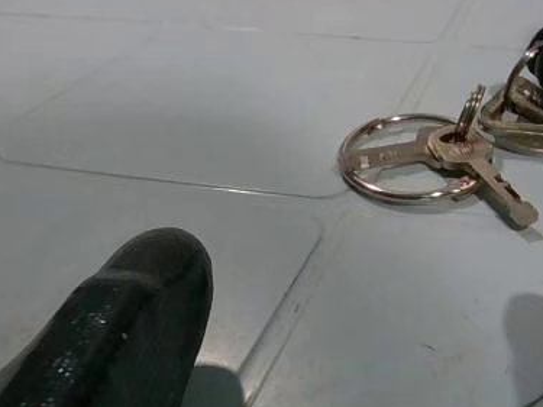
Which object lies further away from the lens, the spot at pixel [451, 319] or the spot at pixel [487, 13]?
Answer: the spot at pixel [487, 13]
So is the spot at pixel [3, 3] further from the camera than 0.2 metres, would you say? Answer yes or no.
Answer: yes
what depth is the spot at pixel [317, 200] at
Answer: 0.144 metres
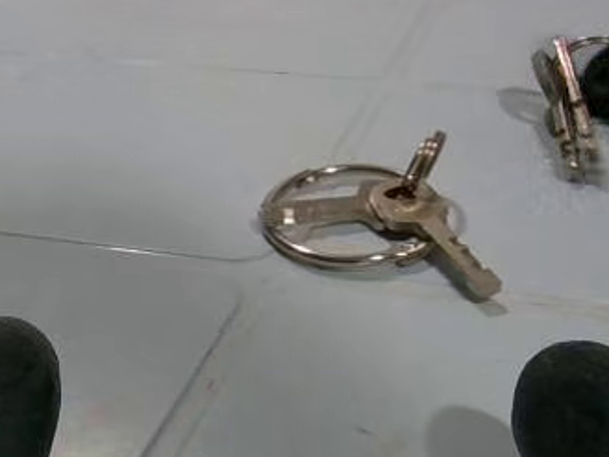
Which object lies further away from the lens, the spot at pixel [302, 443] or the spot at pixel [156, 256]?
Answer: the spot at pixel [156, 256]
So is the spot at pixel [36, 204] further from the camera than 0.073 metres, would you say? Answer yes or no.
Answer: yes
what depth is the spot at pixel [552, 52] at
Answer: 0.272 metres
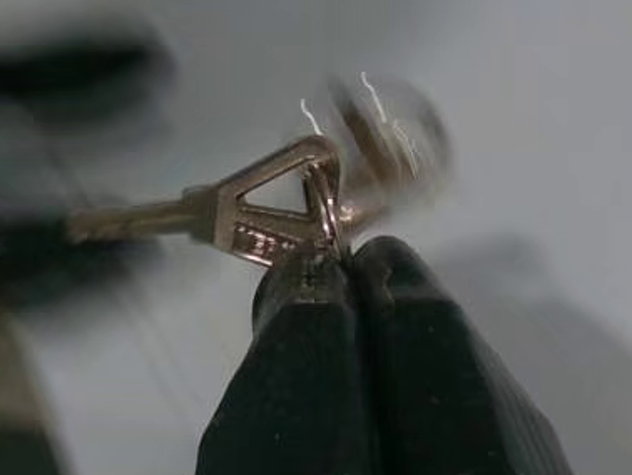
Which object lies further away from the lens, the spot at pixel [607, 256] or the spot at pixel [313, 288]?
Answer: the spot at pixel [607, 256]
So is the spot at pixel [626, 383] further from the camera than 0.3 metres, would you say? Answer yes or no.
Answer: no
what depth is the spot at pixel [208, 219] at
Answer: 0.123 metres
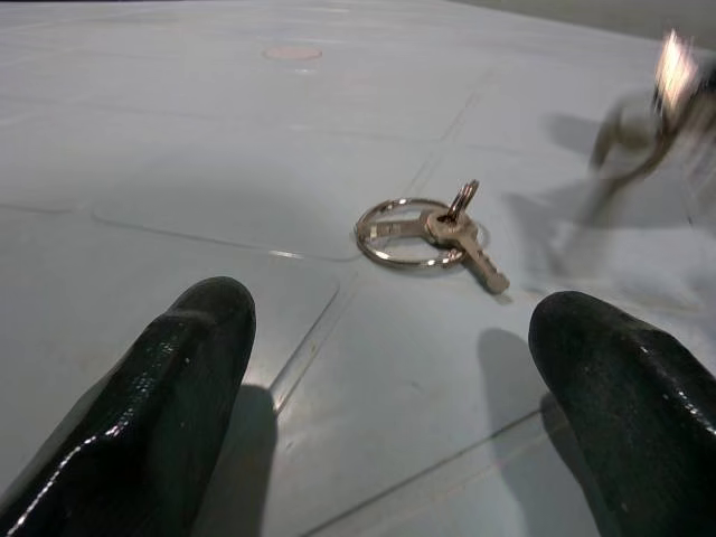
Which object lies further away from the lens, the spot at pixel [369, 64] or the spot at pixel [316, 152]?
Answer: the spot at pixel [369, 64]
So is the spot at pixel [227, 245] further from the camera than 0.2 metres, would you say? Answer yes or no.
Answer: no
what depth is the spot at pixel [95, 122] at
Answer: 0.229 metres
